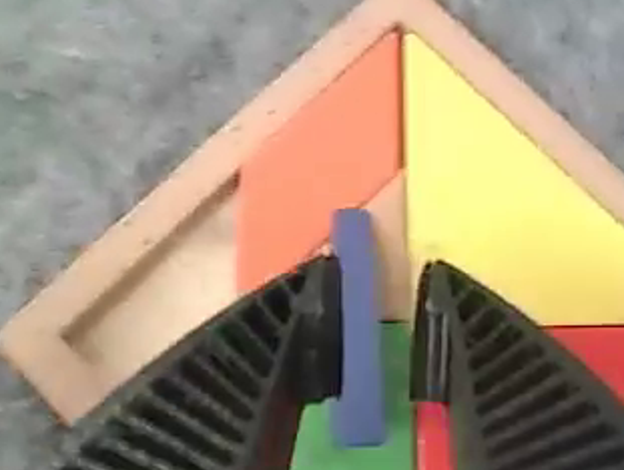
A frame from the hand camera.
[request] Please tell me the depth of the point at x=5, y=165 as seen from the camera.
(A) 10.9 centimeters (B) 21.7 centimeters (C) 5.5 centimeters
[reply] B
[request] Please tell me the depth of the point at x=612, y=434 as seen from the camera.
(A) 9.5 centimeters (B) 4.6 centimeters
[reply] A
[request] Please tell me the depth of the point at x=247, y=199 as seen from the camera.
(A) 35.7 centimeters (B) 20.6 centimeters
[reply] B
